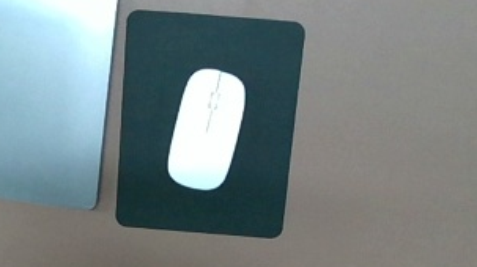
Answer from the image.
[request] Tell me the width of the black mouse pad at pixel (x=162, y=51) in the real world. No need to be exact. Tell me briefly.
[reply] Looks like 160 millimetres.
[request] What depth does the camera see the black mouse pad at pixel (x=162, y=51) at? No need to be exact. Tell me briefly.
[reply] Depth: 562 millimetres.
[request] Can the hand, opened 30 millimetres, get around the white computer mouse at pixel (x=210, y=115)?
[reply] no
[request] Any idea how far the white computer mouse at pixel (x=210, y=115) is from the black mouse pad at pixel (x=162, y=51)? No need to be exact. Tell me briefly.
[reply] 74 millimetres
